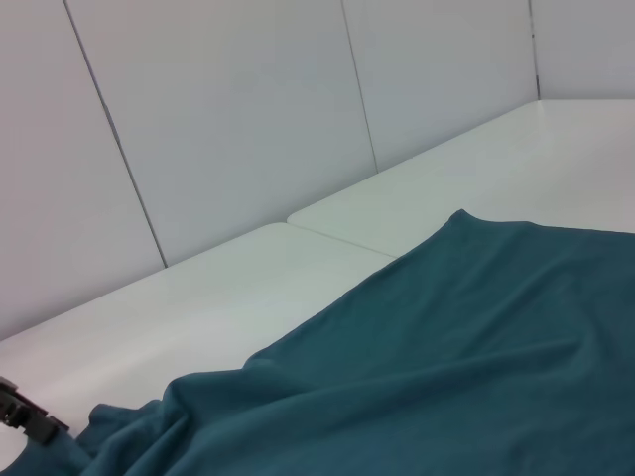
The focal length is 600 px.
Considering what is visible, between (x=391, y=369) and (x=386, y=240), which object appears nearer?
(x=391, y=369)

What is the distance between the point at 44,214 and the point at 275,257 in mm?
288

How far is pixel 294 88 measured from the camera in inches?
35.11

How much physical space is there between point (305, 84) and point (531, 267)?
476mm

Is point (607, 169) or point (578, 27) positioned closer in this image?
point (607, 169)

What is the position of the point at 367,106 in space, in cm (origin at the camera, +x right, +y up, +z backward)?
(7.2, 21.8, -97.1)

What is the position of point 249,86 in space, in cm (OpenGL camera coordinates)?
(-10.4, 21.9, -85.3)

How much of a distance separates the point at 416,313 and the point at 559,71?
76.9cm

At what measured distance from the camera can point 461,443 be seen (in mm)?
381

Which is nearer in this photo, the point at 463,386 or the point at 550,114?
the point at 463,386

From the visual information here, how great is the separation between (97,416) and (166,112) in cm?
43.0

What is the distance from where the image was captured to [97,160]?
0.766m

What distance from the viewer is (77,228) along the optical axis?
2.536 ft

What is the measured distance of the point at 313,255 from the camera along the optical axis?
73.7 cm

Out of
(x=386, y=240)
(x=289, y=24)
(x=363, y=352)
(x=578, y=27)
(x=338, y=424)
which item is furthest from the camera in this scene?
(x=578, y=27)

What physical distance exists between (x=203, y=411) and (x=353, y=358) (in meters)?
0.127

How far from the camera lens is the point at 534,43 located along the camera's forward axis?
112.9 cm

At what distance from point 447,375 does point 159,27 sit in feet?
1.889

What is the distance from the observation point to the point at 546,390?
0.408m

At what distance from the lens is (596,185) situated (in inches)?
28.13

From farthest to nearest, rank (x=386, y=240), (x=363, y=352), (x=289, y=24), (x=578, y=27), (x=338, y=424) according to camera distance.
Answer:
(x=578, y=27), (x=289, y=24), (x=386, y=240), (x=363, y=352), (x=338, y=424)

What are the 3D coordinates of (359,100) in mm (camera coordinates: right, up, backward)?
(59, 225, -961)

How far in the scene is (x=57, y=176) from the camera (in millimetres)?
745
